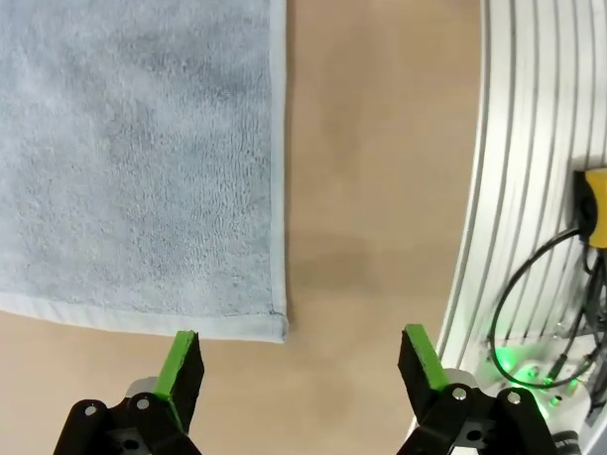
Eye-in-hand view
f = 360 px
the spot at pixel 307,330 depth (from camera): 20.6 centimeters.
the yellow box at 601,205 depth (from camera): 27.7 centimeters.
measured depth of the spot at pixel 375,284: 19.7 centimeters.
the spot at pixel 154,241 camera depth: 18.7 centimeters.
nearer to lens (the spot at pixel 231,170 / the spot at pixel 353,353): The spot at pixel 231,170.
